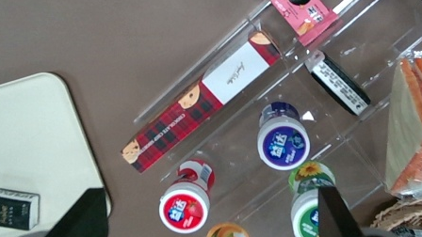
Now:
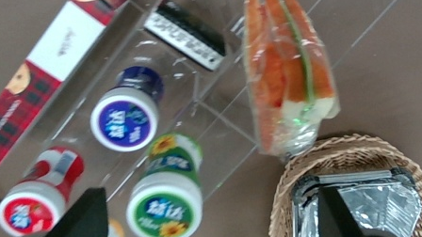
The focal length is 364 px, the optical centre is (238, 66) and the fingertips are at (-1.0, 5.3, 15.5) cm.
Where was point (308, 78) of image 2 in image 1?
out of view
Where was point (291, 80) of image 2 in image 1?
out of view
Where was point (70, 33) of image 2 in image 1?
[241, 66]
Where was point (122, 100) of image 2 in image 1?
[289, 126]
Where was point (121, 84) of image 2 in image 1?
[280, 113]
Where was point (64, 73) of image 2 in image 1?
[227, 98]
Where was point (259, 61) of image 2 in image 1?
out of view
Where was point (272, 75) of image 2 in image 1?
out of view
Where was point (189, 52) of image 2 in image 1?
[342, 96]
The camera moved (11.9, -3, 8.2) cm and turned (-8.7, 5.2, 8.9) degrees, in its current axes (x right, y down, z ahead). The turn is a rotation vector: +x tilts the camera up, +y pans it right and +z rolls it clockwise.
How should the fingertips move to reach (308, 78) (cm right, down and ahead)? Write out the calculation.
Same point in image 1: out of view, so can't triangulate
Depth by eye: about 22.1 cm
Right of the camera = (x - centre x) * depth / focal length = (308 - 238) * 22.1 / 364 = 4.2 cm
Down from the camera = (y - centre y) * depth / focal length = (78 - 66) * 22.1 / 364 = 0.7 cm
From the fingertips = (right, down, depth) - fingertips = (4.2, 0.7, 22.1) - (-1.0, 5.3, 15.5) = (5.2, -4.6, 6.6) cm
Would the fingertips close on that exact spot? no
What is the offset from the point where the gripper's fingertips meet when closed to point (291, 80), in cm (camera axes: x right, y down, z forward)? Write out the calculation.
Same point in image 1: out of view, so can't triangulate
Depth by eye: about 22.7 cm
Right of the camera = (x - centre x) * depth / focal length = (291 - 238) * 22.7 / 364 = 3.3 cm
Down from the camera = (y - centre y) * depth / focal length = (80 - 66) * 22.7 / 364 = 0.9 cm
From the fingertips = (right, down, depth) - fingertips = (3.3, 0.9, 22.7) - (-1.0, 5.3, 15.5) = (4.3, -4.4, 7.2) cm
Would the fingertips close on that exact spot? no
